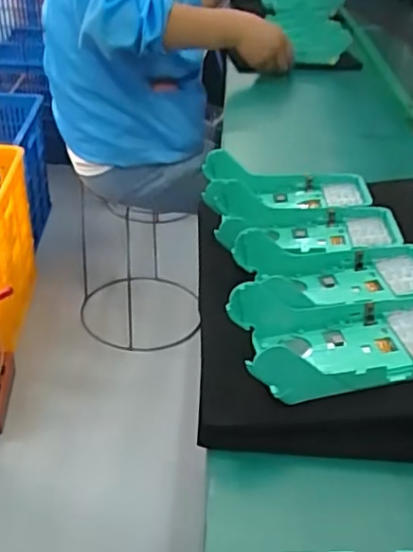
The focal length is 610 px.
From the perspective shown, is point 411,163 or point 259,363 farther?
point 411,163

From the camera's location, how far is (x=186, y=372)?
1.623m

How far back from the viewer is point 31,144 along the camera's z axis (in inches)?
79.51

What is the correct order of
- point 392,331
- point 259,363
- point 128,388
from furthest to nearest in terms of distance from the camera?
point 128,388
point 392,331
point 259,363

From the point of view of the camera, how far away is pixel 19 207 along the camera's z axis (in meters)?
1.675

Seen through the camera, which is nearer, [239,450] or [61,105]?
[239,450]

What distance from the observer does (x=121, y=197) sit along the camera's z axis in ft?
4.745

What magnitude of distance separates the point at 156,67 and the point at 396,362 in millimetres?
983

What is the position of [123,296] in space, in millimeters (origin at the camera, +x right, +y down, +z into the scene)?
(-246, 62, 1805)

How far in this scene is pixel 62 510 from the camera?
1359mm

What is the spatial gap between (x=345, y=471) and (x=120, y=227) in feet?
5.893

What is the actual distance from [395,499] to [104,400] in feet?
3.983

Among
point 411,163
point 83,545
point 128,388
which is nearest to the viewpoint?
point 411,163

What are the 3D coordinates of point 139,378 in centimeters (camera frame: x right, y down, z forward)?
(-17.8, 27.4, 160.0)

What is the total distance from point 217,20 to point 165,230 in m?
1.273

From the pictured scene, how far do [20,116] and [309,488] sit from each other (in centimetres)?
194.4

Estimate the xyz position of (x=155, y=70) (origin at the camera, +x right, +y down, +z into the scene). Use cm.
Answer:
(-10.4, -41.5, 128.2)

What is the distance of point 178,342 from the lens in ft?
5.465

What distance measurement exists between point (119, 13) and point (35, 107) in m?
1.068

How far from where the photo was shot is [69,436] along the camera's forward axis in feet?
4.868

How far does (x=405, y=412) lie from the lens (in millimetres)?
429

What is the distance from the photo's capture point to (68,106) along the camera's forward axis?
134.1 centimetres

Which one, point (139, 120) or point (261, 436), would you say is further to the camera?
point (139, 120)
